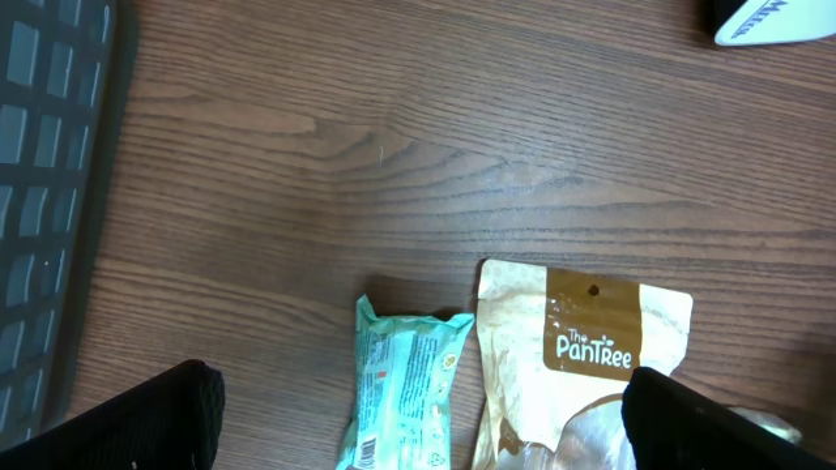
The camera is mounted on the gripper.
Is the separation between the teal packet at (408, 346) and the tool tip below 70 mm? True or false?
False.

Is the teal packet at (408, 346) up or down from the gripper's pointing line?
down

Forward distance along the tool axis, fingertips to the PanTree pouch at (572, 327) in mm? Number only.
150

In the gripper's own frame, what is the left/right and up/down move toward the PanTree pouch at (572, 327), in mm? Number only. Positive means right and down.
(100, 101)

